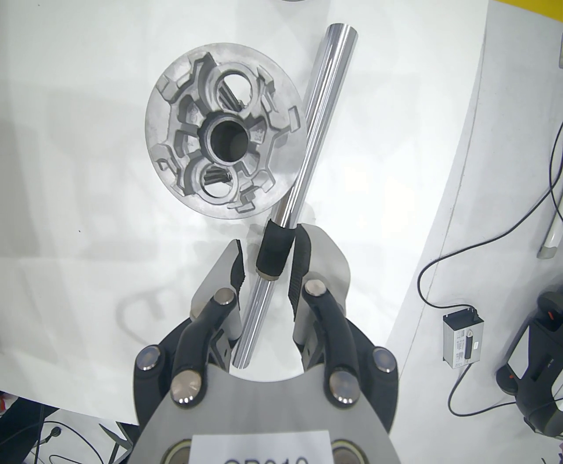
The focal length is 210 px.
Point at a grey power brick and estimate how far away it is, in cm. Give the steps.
Pixel: (461, 335)
Endpoints: (443, 338), (482, 338)
Apparent size = 482 − 443 = 39 px
True size ≈ 14.4 cm
Distance from the camera = focal length × true size ÷ apparent size = 210 × 14.4 ÷ 39 = 77.5 cm
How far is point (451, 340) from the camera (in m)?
0.846
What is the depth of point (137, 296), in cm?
17.0
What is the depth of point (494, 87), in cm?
57.0
